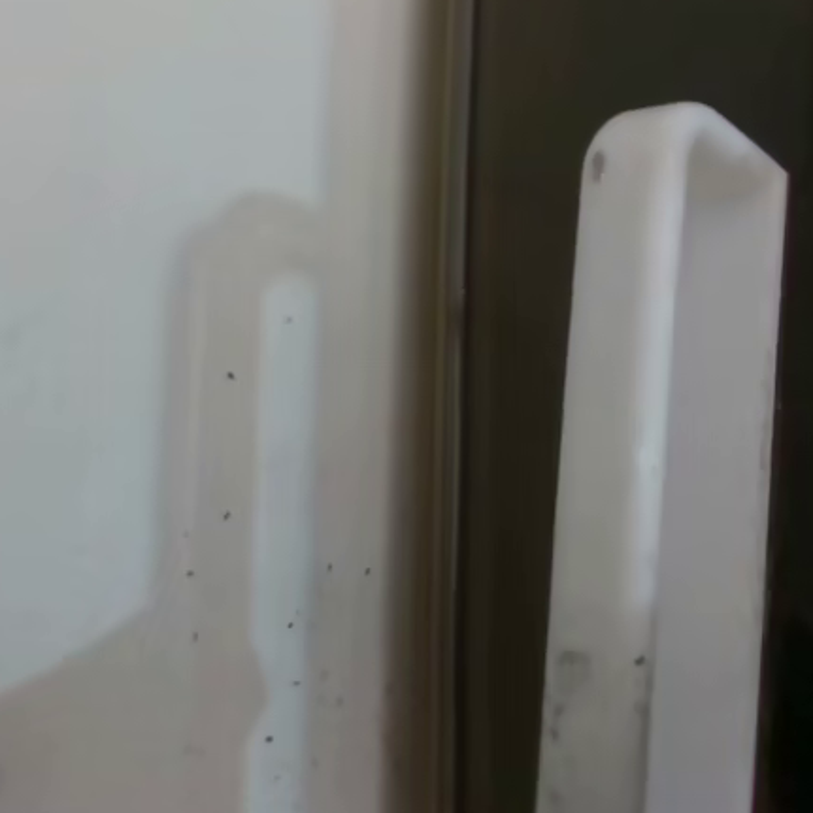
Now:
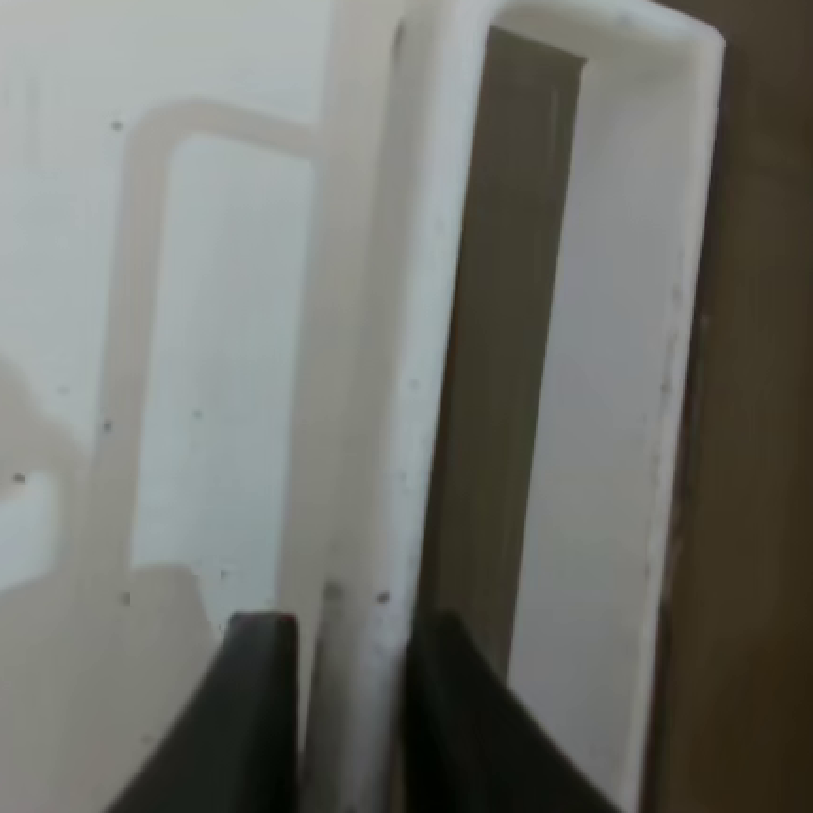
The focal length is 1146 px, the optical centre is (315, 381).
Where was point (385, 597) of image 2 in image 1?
moved
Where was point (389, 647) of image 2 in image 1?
moved
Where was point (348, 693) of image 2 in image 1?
moved
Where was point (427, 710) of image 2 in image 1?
on the gripper
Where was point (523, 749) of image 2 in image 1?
on the gripper
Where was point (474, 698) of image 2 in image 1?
on the gripper
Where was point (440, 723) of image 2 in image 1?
on the gripper
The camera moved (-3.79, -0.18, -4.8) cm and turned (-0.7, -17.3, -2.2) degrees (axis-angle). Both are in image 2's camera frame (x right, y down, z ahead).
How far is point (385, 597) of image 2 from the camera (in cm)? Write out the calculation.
Same point in image 1: it moved, so can't triangulate
Depth by eye ≈ 10.5 cm
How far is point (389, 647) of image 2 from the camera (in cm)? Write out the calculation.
Same point in image 1: it moved, so can't triangulate
Depth by eye ≈ 10.5 cm
